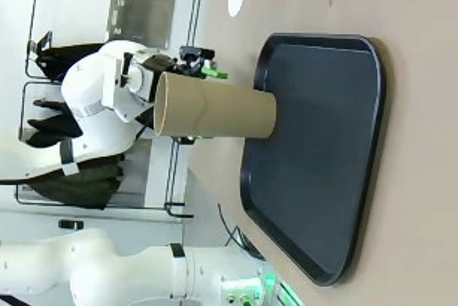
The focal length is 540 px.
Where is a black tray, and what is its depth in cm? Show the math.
Pixel: (305, 176)
Edge pixels: (294, 259), (327, 36)
Span in pixels = √((327 − 294)² + (259 − 36)²) = 225 px
Physical span ≈ 26.3 cm
Distance from the camera = focal length × physical span ÷ span in pixels = 540 × 26.3 ÷ 225 = 63.1 cm
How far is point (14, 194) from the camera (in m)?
4.21
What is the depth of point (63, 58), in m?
3.85
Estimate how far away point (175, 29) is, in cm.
428.3
